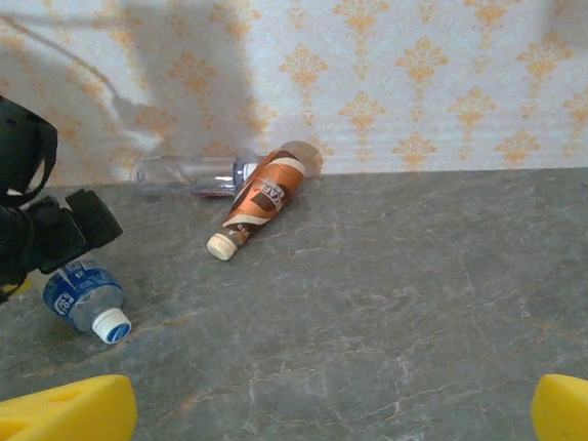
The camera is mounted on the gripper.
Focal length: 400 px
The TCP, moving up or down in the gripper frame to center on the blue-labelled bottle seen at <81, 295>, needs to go 15.3 cm down.
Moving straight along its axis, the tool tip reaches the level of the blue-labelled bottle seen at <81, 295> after 27.2 cm.
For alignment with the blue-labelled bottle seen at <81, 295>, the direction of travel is left.
